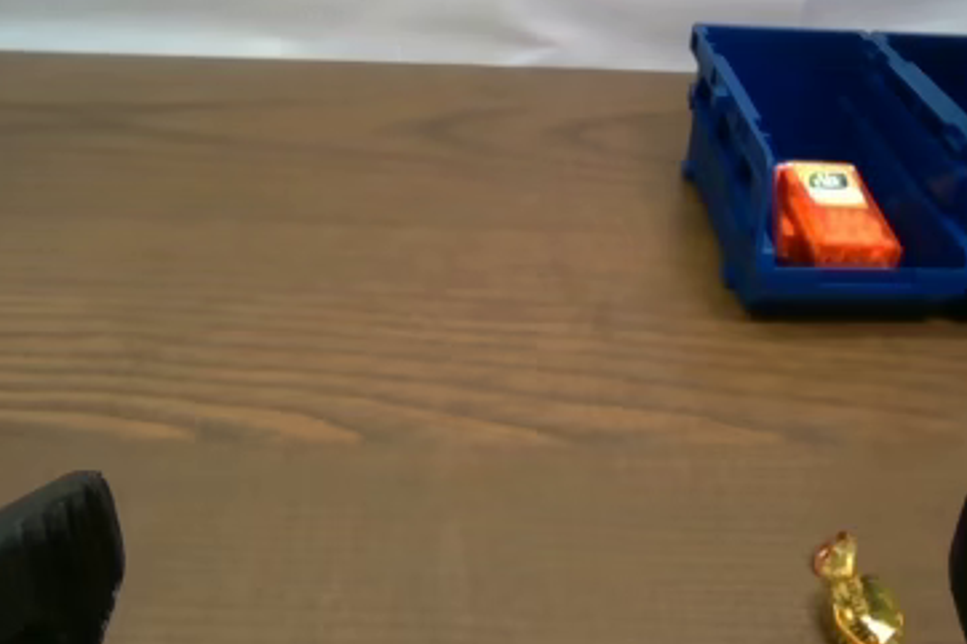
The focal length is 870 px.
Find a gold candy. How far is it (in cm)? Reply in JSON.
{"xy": [866, 618], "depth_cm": 25.4}
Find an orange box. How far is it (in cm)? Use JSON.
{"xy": [832, 225], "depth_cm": 37.4}
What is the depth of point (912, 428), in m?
0.335
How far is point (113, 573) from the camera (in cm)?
10.0
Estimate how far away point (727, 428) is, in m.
0.331
